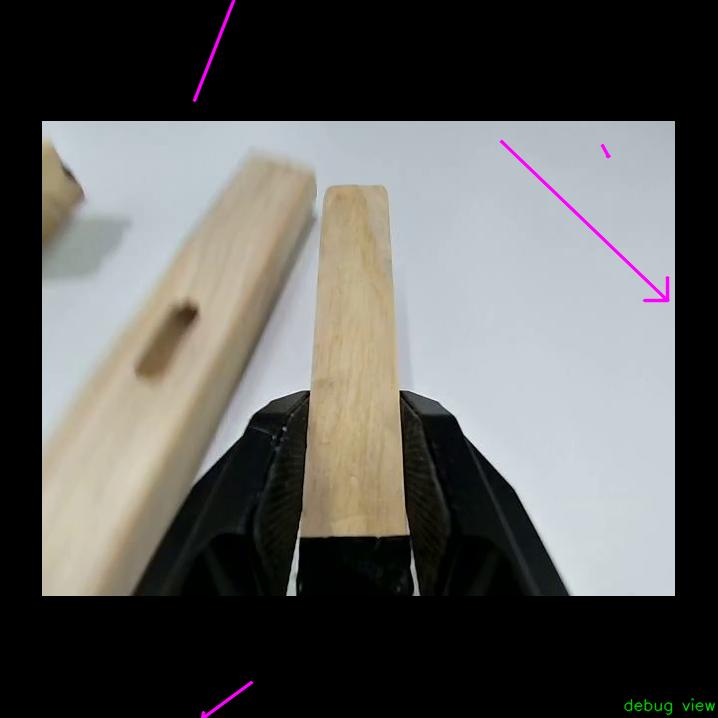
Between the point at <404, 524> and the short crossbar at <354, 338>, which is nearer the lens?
The point at <404, 524>.
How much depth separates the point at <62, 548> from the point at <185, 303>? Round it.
4 cm.
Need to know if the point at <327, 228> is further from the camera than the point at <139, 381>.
Yes.
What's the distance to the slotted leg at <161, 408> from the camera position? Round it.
10 cm.
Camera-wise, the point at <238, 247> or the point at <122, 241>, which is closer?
The point at <238, 247>.
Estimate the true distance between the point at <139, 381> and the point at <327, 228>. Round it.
9 cm.
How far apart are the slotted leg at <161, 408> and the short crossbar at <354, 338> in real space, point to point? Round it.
7 cm.
